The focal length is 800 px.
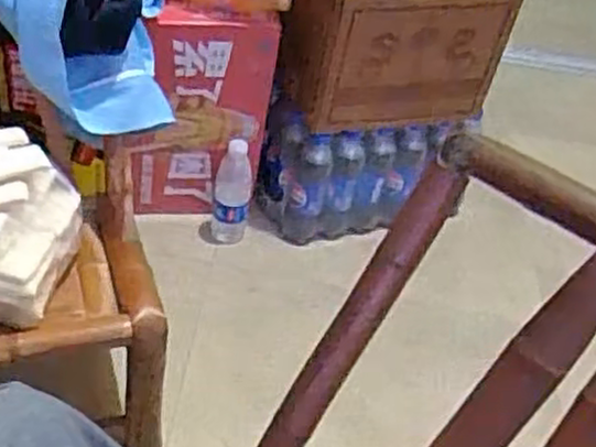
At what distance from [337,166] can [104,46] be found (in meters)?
0.546

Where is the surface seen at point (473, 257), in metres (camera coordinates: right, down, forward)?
(0.303, 0.060, 1.455)

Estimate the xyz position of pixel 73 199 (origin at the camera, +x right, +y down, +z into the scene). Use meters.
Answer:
(-0.286, -0.030, 0.990)

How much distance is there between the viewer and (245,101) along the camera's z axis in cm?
137.0

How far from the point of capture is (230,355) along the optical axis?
1271 millimetres

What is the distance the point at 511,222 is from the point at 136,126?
73.2cm

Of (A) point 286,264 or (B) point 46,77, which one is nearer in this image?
(B) point 46,77

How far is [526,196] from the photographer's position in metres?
0.582

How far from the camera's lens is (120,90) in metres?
0.993

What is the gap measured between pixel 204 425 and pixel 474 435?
62.9 centimetres

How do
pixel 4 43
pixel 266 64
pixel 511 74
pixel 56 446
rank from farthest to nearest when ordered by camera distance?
pixel 511 74 > pixel 266 64 > pixel 4 43 > pixel 56 446

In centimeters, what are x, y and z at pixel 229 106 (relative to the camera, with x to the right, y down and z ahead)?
(-11.8, -19.8, 135.5)

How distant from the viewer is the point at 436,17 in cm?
126.1

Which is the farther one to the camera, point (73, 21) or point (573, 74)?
point (573, 74)

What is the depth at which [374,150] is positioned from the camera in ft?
4.714

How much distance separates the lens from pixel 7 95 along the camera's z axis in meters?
1.177

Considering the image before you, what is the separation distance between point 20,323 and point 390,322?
0.752 meters

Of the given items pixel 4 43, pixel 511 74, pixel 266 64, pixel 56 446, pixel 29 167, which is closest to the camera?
pixel 56 446

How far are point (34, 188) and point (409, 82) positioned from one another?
63.6cm

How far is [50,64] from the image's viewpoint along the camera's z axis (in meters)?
0.960

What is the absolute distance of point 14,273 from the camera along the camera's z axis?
0.876 metres

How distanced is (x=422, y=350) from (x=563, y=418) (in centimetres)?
85.7

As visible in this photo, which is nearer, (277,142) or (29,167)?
(29,167)
